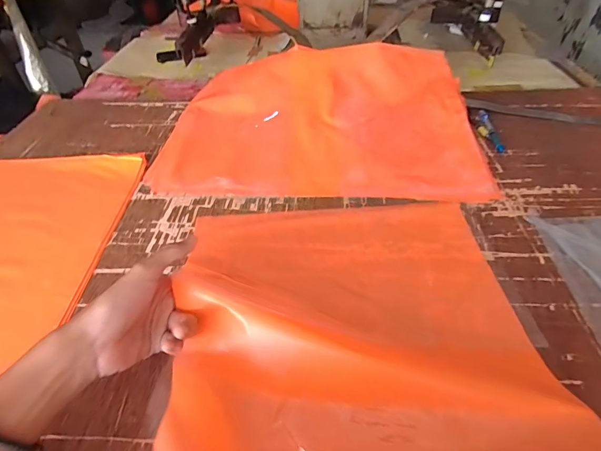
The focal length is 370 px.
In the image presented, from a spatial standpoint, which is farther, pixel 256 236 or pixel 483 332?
pixel 256 236

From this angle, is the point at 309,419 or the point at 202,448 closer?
the point at 202,448

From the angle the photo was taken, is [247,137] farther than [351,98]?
No

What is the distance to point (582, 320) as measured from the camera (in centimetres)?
38.2

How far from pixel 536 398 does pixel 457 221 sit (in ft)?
0.779

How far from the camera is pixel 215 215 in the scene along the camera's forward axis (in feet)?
1.699

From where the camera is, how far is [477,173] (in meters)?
0.551

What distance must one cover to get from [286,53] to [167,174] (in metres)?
0.378

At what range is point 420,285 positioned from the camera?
41.5 centimetres

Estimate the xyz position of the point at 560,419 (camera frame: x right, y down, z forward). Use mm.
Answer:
(201, 150, 284)

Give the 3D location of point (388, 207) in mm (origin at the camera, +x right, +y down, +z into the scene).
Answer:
(124, -26, 518)

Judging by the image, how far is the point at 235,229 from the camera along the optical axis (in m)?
0.493

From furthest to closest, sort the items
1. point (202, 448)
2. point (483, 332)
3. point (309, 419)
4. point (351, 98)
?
point (351, 98)
point (483, 332)
point (309, 419)
point (202, 448)

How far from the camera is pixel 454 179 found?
0.543 metres

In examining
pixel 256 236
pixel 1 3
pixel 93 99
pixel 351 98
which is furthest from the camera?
pixel 1 3

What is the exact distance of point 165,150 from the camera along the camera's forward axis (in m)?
0.625

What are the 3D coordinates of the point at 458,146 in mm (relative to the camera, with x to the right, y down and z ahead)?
(256, -128, 595)

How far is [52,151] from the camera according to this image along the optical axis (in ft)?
2.072

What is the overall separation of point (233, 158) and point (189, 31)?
1.430ft

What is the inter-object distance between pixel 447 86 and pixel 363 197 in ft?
1.088

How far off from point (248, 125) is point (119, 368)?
18.28 inches

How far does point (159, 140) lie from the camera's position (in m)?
0.659

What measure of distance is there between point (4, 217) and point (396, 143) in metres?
0.596
